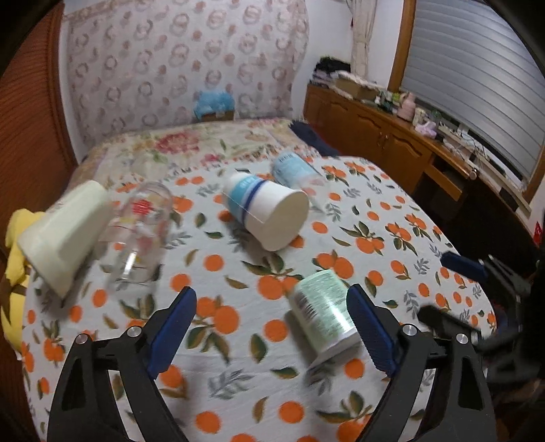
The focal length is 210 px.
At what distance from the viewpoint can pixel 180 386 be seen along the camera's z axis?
0.125 metres

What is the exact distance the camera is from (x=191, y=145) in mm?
977

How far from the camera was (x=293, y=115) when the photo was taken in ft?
6.711

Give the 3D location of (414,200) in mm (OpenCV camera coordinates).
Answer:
(952, -209, 1161)

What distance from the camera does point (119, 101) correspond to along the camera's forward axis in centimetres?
124.1

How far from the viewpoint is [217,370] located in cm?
14.1

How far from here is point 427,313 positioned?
10.6cm

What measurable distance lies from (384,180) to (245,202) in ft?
1.040

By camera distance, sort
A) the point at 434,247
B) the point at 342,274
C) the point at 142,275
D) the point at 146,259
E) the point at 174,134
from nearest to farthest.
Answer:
the point at 146,259
the point at 142,275
the point at 342,274
the point at 434,247
the point at 174,134

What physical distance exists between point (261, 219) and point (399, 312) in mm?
182

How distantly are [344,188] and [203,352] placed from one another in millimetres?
315

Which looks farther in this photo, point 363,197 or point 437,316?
point 363,197

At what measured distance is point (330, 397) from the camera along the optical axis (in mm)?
130

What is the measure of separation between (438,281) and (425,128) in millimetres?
1320

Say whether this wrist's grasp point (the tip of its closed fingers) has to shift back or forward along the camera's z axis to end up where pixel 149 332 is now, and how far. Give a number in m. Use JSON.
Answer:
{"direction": "back", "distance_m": 0.062}

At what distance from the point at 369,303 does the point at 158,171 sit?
0.920 metres

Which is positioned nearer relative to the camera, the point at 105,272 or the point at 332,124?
the point at 105,272

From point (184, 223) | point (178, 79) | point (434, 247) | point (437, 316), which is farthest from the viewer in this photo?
point (178, 79)

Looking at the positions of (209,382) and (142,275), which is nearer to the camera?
(209,382)

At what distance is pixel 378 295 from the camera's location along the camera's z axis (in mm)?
204

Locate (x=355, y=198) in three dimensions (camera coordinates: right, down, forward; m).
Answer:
(0.136, -0.053, 0.320)

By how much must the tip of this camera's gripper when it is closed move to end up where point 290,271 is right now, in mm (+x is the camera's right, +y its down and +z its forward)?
(19, 7, 86)

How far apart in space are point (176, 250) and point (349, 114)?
1.763 meters

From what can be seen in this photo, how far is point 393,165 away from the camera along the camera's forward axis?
4.026 ft

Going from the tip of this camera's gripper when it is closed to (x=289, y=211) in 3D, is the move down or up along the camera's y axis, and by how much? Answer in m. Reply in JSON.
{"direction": "up", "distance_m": 0.054}

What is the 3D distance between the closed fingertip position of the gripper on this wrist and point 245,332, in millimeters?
70

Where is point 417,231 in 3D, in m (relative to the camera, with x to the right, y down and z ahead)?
(0.240, 0.001, 0.287)
